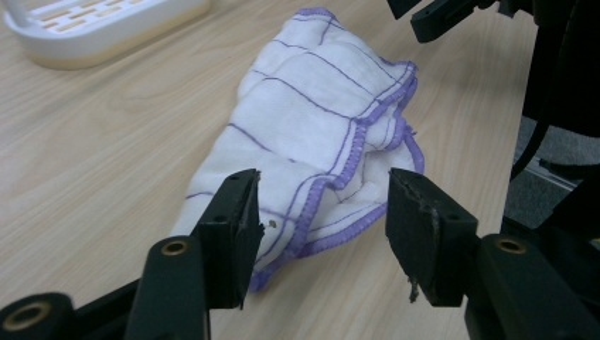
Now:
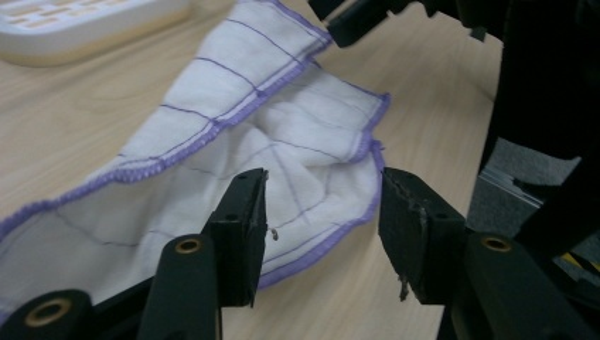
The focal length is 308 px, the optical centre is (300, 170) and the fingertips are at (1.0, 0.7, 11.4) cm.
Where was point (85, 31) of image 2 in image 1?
[112, 32]
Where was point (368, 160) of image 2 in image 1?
[402, 146]
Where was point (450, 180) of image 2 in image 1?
[486, 166]
